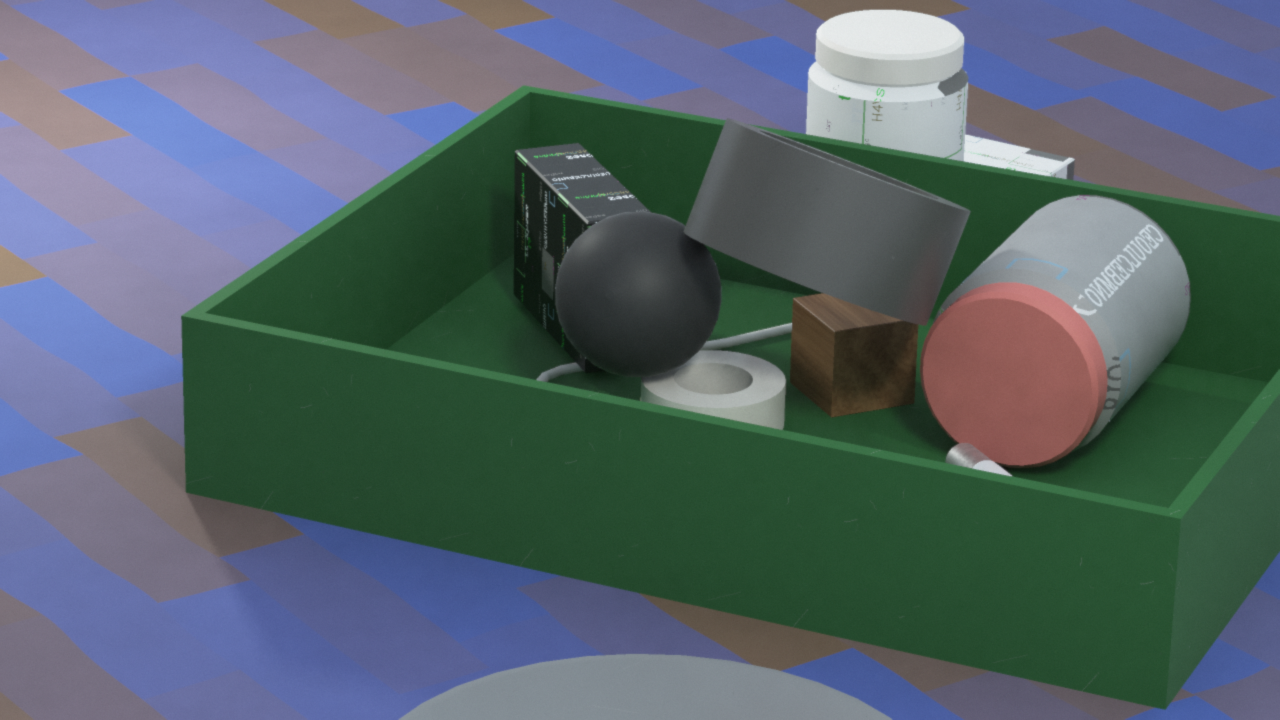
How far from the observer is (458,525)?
1545 mm

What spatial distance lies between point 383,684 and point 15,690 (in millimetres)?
130

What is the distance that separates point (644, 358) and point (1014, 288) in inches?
5.85

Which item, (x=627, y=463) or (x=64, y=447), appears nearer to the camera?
(x=627, y=463)

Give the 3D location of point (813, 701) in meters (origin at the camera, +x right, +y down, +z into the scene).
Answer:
(0.060, 0.118, 1.403)

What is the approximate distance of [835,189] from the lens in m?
1.558

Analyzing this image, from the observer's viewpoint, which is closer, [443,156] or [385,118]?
[443,156]

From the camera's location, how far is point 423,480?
154.4 centimetres

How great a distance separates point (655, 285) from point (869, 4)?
1.975 ft

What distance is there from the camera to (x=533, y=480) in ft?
4.997

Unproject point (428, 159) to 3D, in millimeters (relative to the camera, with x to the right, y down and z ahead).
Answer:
(-90, -85, 1727)

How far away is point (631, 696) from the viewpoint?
1.414 metres

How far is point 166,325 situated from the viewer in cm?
174.8

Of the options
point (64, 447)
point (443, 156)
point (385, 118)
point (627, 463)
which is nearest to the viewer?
point (627, 463)

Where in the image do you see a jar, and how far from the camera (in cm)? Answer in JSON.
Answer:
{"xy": [1055, 331], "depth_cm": 158.4}

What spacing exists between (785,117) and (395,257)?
34.9cm

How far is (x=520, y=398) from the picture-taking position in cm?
151.2

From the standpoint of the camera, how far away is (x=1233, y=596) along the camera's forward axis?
1508 millimetres
